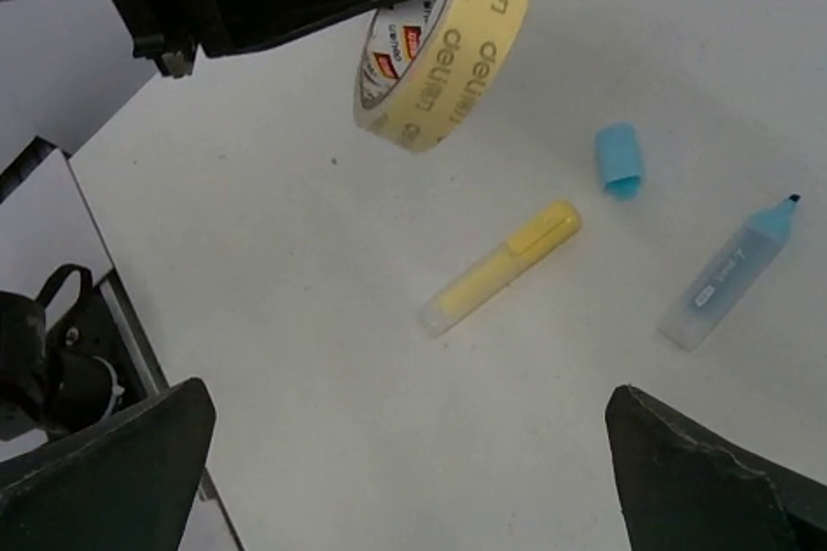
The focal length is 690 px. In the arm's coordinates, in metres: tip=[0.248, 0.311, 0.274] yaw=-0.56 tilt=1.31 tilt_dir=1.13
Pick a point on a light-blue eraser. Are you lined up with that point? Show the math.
Light-blue eraser: pixel (621, 172)
Where the gripper would land if lowered straight down: (615, 527)
Error right in the picture: about 0.026 m
Error up in the picture: about 0.200 m
Picture right, in the arm's axes = (cos(yaw), sin(yaw)) = (cos(-0.56), sin(-0.56)) = (0.847, -0.531)
Picture up, in the arm's axes = (-sin(yaw), cos(yaw)) = (0.531, 0.847)
Move = error right * picture right + error up * picture up = 0.026 * (0.847, -0.531) + 0.200 * (0.531, 0.847) = (0.128, 0.156) m
Target = tip + move = (0.248, 0.311) + (0.128, 0.156) = (0.376, 0.467) m
Distance to move = sqrt(0.128^2 + 0.156^2) = 0.202 m
Lined up (within 0.02 m)? 0.202 >= 0.02, so no
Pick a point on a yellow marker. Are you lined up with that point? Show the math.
Yellow marker: pixel (560, 221)
Where the gripper would land if lowered straight down: (615, 527)
Error right in the picture: about -0.014 m
Error up in the picture: about 0.178 m
Picture right, in the arm's axes = (cos(yaw), sin(yaw)) = (cos(-0.56), sin(-0.56)) = (0.847, -0.531)
Picture up, in the arm's axes = (-sin(yaw), cos(yaw)) = (0.531, 0.847)
Move = error right * picture right + error up * picture up = -0.014 * (0.847, -0.531) + 0.178 * (0.531, 0.847) = (0.083, 0.158) m
Target = tip + move = (0.248, 0.311) + (0.083, 0.158) = (0.331, 0.469) m
Distance to move = sqrt(0.083^2 + 0.158^2) = 0.178 m
Lined up (within 0.02 m)? 0.178 >= 0.02, so no
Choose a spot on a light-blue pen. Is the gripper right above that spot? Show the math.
Light-blue pen: pixel (761, 238)
Where the gripper would land if lowered straight down: (615, 527)
Error right in the picture: about 0.094 m
Error up in the picture: about 0.144 m
Picture right, in the arm's axes = (cos(yaw), sin(yaw)) = (cos(-0.56), sin(-0.56)) = (0.847, -0.531)
Picture up, in the arm's axes = (-sin(yaw), cos(yaw)) = (0.531, 0.847)
Move = error right * picture right + error up * picture up = 0.094 * (0.847, -0.531) + 0.144 * (0.531, 0.847) = (0.156, 0.072) m
Target = tip + move = (0.248, 0.311) + (0.156, 0.072) = (0.404, 0.383) m
Distance to move = sqrt(0.156^2 + 0.072^2) = 0.172 m
Lined up (within 0.02 m)? 0.172 >= 0.02, so no
